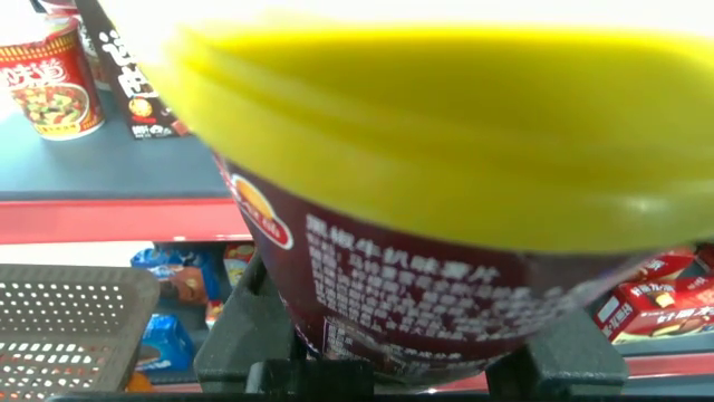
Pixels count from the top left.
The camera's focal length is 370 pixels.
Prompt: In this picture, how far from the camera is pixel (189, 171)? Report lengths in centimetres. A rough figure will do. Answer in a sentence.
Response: Pixel (189, 171) appears at a camera distance of 36 cm.

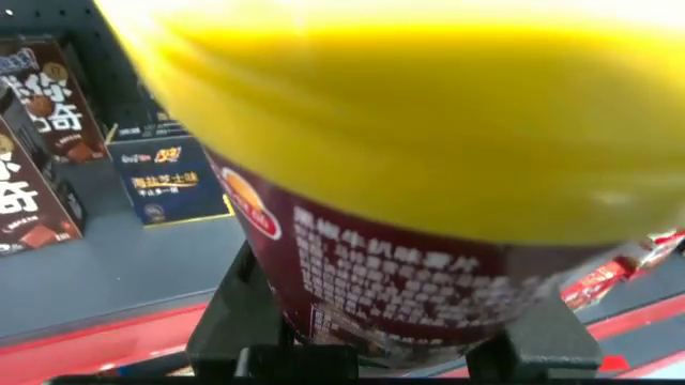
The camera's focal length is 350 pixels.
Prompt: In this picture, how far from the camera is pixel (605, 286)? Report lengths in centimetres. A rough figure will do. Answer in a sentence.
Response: Pixel (605, 286) appears at a camera distance of 77 cm.

